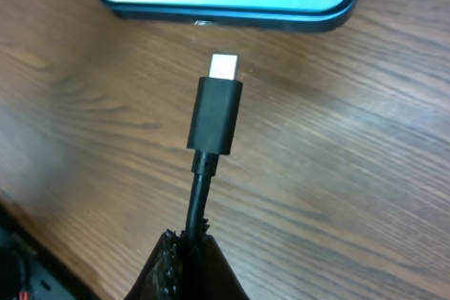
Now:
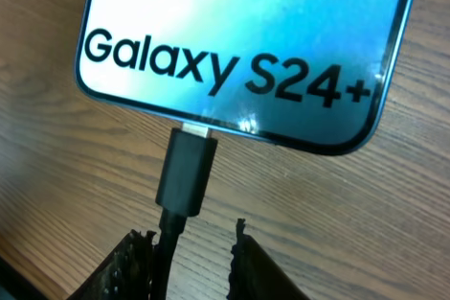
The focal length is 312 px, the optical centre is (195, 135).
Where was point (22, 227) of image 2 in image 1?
[60, 215]
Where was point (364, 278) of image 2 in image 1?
[382, 262]
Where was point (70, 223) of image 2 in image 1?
[104, 211]
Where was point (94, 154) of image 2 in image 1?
[127, 147]
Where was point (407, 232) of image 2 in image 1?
[424, 218]
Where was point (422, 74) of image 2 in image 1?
[438, 69]
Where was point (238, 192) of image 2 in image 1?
[262, 181]
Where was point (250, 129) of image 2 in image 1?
moved
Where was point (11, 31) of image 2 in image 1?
[53, 36]
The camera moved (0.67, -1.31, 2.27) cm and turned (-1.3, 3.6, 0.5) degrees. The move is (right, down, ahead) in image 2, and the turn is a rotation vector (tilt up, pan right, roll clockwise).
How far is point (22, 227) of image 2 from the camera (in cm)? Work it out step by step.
Same point in image 1: (60, 215)
Lens distortion: small
Corrected for the turn = (60, 215) rotated by (1.3, -3.6, -0.5) degrees = (38, 211)
Shift in x = 38 - 22 = 16 px
Pixels from centre = 38 - 195 = -157 px
Depth = (focal length * move right - pixels from centre * move ahead) / shift = (312 * 0.67 - (-157) * 2.27) / 16 = (209.04 - (-356.39)) / 16 = 565.43 / 16 = 35.3 cm
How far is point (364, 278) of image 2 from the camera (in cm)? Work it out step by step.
Same point in image 1: (382, 262)
Lens distortion: small
Corrected for the turn = (382, 262) rotated by (1.3, -3.6, -0.5) degrees = (356, 248)
Shift in y = 248 - 278 = -30 px
Pixels from centre = 248 - 135 = 113 px
Depth = (focal length * move down - pixels from centre * move ahead) / shift = (312 * (-1.31) - 113 * 2.27) / (-30) = (-408.72 - 256.51) / (-30) = -665.23 / (-30) = 22.2 cm
